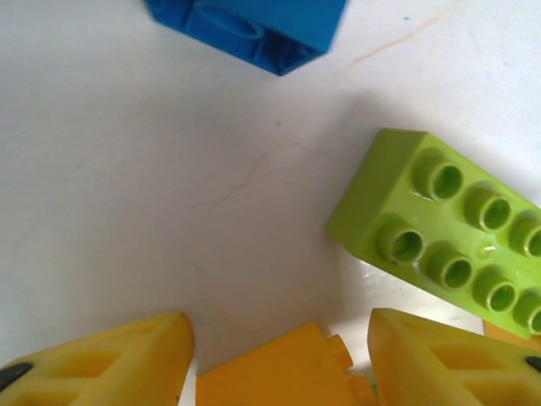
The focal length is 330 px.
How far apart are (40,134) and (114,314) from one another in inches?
1.84

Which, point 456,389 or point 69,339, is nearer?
point 456,389

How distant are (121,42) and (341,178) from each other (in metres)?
0.06

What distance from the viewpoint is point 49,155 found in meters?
0.07

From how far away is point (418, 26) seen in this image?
83mm

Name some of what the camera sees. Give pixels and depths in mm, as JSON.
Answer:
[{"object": "green lego", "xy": [445, 241], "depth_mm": 76}, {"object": "yellow lego", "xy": [278, 372], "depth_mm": 85}]

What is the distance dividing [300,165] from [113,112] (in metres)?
0.04

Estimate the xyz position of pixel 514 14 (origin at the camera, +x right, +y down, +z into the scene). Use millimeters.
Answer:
(64, -50, 87)

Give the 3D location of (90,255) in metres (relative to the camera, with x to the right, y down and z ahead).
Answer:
(-0.044, 0.013, 0.080)

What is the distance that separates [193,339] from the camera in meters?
0.09

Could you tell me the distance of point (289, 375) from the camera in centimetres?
8.2

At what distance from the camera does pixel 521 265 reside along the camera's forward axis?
83 millimetres

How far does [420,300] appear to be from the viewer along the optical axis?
10.4 centimetres

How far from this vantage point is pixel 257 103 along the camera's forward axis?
7.9 centimetres

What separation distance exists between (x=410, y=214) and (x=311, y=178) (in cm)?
2.6

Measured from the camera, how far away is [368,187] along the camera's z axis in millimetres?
79

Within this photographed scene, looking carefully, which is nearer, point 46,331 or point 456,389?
point 456,389
